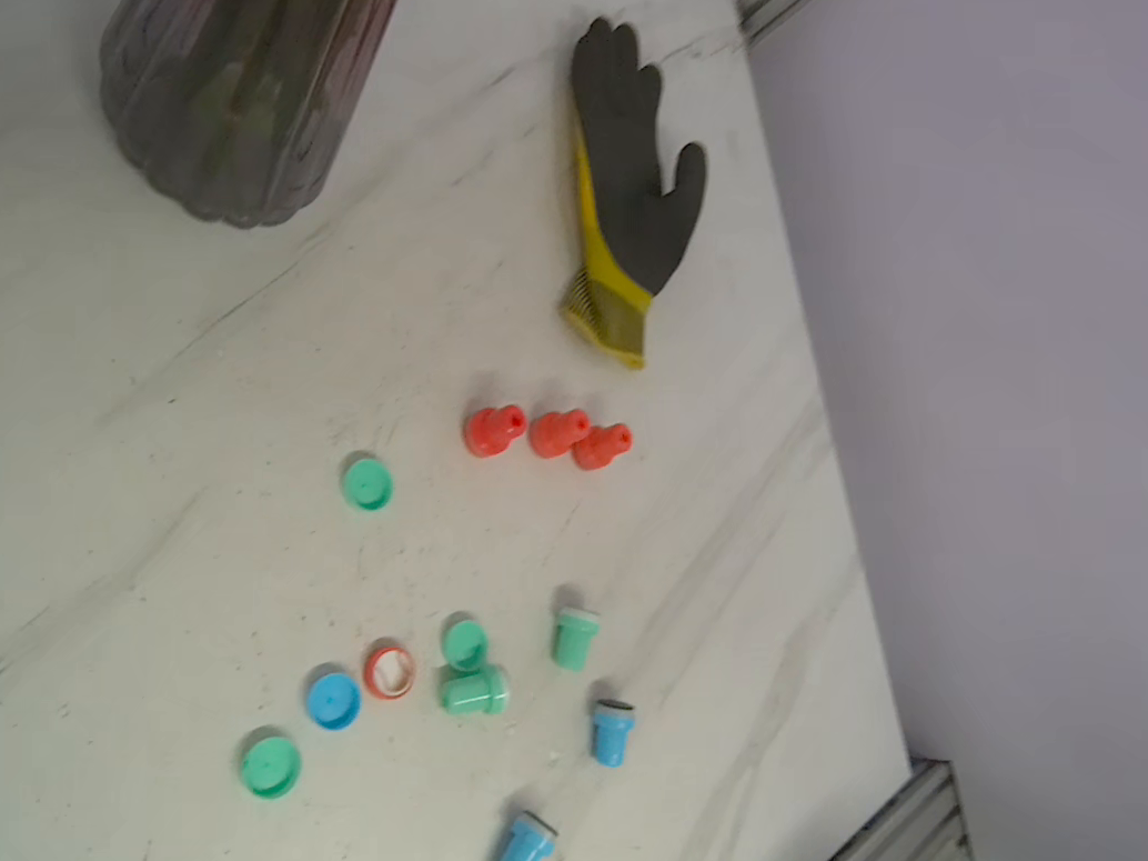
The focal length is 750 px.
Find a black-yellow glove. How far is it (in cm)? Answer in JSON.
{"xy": [635, 223], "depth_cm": 54.4}
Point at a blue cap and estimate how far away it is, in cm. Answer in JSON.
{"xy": [332, 700], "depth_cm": 37.5}
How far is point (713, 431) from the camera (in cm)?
60.0
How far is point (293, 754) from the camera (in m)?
0.359
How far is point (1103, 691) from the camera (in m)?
0.645
